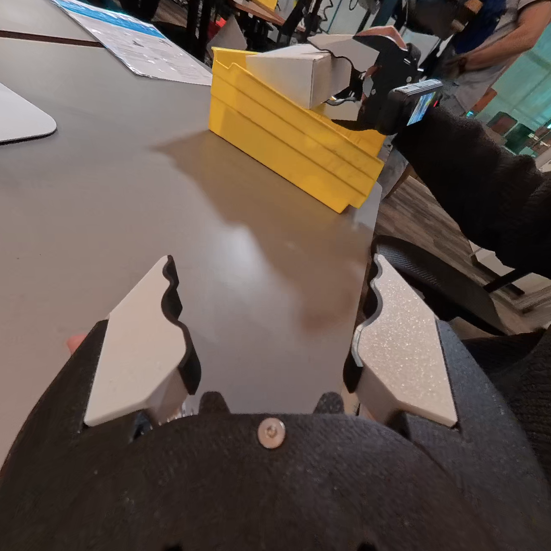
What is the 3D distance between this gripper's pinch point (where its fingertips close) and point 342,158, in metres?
0.260

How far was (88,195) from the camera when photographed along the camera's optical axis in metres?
0.217

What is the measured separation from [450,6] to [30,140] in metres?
1.745

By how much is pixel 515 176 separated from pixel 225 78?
1.527 ft

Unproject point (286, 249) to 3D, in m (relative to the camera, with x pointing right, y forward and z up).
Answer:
(0.014, 0.289, 0.032)

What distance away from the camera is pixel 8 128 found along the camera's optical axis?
0.220 metres

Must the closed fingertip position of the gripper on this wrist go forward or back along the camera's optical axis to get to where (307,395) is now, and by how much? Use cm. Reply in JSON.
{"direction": "forward", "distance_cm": 3.6}

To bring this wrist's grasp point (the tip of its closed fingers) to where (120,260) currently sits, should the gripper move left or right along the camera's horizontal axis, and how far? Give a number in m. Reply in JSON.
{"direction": "left", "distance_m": 0.129}

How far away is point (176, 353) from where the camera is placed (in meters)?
0.072

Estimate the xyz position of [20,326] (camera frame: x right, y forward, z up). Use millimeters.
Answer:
(-156, 141, -31)

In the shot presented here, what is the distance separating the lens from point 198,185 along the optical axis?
292 millimetres

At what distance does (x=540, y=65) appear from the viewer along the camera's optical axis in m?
3.741

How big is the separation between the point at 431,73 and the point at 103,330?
2.072 m

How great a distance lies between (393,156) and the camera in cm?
182.9

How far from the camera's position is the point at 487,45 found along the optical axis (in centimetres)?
120.4

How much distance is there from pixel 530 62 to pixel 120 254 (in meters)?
6.594

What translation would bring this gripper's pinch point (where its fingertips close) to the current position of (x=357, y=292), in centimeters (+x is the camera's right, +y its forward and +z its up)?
(10.5, 14.2, -3.7)

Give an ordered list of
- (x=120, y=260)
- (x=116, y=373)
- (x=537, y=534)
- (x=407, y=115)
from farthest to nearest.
(x=407, y=115) → (x=120, y=260) → (x=116, y=373) → (x=537, y=534)

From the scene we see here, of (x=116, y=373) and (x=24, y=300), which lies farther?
(x=24, y=300)

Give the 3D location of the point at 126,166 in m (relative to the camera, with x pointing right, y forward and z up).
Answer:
(-0.167, 0.259, 0.122)

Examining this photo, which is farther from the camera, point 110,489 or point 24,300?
point 24,300

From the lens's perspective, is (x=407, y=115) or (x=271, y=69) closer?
(x=407, y=115)

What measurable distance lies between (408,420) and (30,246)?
0.815ft

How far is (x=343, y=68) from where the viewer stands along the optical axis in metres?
0.353

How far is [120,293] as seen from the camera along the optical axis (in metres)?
0.177

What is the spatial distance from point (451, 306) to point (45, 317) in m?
0.445

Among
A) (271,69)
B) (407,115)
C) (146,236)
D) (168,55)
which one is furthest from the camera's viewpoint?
(168,55)
